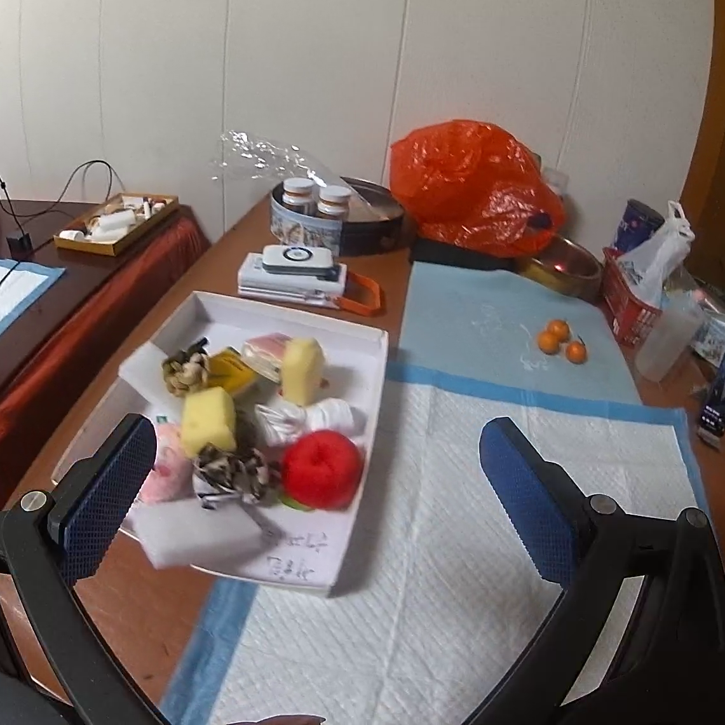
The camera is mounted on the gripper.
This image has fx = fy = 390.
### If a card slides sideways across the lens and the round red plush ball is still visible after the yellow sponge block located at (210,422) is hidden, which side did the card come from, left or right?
Left

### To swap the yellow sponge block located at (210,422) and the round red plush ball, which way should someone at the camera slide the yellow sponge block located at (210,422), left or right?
Right

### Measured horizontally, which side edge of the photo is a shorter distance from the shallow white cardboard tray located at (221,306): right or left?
Left

